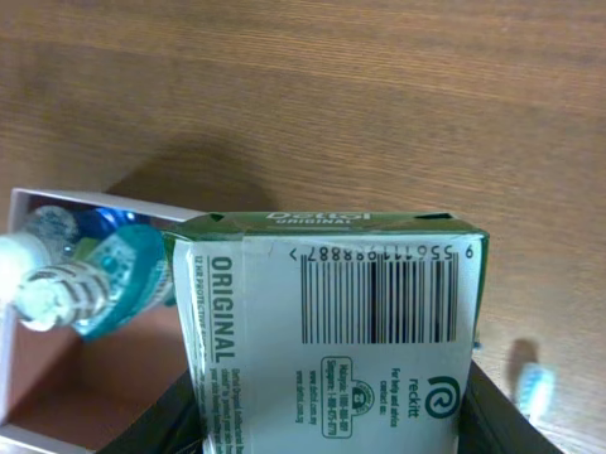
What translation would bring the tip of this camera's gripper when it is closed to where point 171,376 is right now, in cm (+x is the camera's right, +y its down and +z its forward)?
(-12.4, 10.4, 28.7)

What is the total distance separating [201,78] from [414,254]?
34.9 centimetres

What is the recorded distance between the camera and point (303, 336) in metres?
0.066

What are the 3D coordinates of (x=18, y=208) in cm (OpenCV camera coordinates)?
(-20.8, -1.3, 30.3)

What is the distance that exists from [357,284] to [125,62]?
394mm

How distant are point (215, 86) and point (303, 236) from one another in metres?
0.335

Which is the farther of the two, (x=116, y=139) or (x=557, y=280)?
(x=116, y=139)

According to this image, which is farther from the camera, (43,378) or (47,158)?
(47,158)

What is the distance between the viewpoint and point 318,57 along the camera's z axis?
1.135ft

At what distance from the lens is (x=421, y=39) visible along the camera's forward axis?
1.081ft

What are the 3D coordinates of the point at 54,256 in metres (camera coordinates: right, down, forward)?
(-0.166, 0.020, 0.278)

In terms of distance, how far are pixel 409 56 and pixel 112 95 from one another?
0.884 feet

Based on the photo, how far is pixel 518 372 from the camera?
32.6 centimetres

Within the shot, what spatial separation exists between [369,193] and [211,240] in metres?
0.288

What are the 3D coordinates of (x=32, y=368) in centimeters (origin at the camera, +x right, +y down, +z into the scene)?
(-22.6, 11.9, 34.7)

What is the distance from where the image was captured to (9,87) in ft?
1.324

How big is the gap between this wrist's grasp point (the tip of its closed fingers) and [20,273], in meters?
0.242

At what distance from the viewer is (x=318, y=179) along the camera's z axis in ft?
1.150

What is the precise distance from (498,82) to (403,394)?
0.322 m

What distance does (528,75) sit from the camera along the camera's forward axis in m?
0.315

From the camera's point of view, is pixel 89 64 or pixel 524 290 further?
pixel 89 64

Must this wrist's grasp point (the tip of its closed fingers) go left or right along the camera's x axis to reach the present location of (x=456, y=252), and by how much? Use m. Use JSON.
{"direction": "right", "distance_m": 0.021}

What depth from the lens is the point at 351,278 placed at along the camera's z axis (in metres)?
0.064

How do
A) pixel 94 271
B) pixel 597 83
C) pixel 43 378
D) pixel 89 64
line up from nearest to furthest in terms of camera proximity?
pixel 94 271 → pixel 597 83 → pixel 43 378 → pixel 89 64

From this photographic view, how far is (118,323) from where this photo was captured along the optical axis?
255 millimetres

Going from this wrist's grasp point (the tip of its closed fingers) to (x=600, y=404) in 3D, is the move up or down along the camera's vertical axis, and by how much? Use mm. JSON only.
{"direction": "down", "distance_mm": 106}

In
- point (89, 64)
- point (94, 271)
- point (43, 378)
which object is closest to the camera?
point (94, 271)
